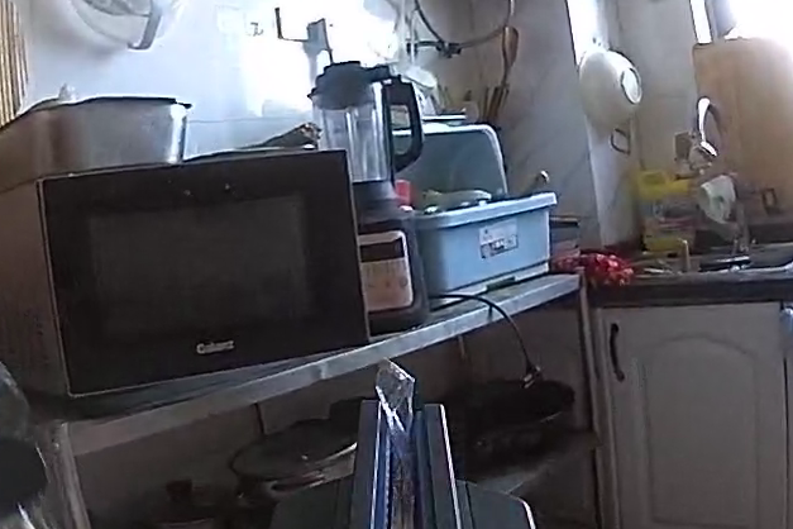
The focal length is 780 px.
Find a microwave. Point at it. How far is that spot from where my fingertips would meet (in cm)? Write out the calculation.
Where the fingertips would meet: at (405, 452), depth ~ 12.9 cm
Microwave: at (128, 276), depth ~ 86.5 cm
Forward = object depth - fingertip depth = 86.5 - 12.9 = 73.6 cm
Right of the fingertips ~ -31.5 cm
Down from the fingertips ~ 0.8 cm
Total distance = sqrt(forward**2 + right**2 + down**2) = sqrt(73.6**2 + (-31.5)**2 + 0.8**2) = 80.1 cm
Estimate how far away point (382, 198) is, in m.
1.26
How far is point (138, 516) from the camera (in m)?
1.17
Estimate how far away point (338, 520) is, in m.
0.09
